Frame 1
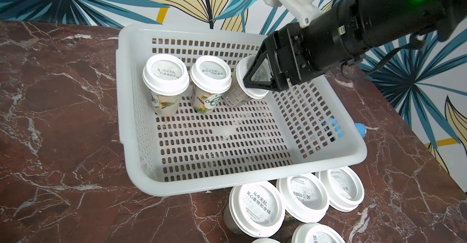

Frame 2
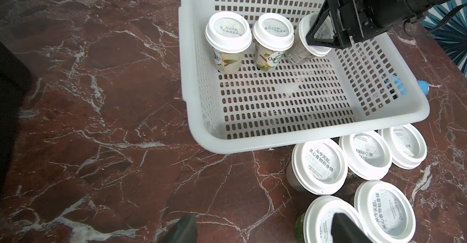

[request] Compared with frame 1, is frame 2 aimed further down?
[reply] yes
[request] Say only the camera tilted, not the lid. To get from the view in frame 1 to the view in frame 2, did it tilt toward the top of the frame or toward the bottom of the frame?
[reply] toward the bottom of the frame
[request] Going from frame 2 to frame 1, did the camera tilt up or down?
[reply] up
